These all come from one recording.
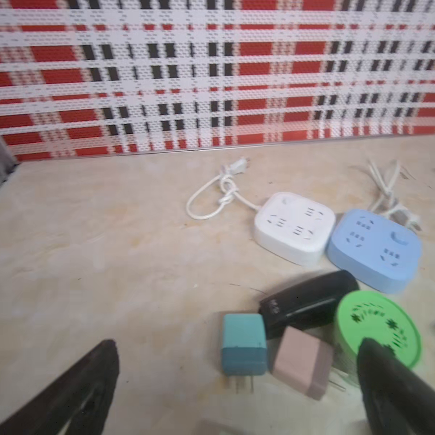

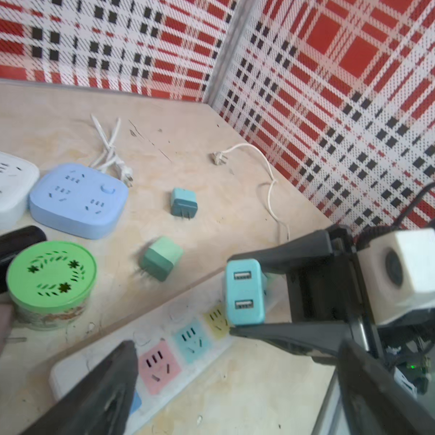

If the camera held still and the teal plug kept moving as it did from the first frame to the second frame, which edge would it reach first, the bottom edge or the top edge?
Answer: the top edge
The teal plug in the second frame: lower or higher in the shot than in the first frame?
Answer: higher
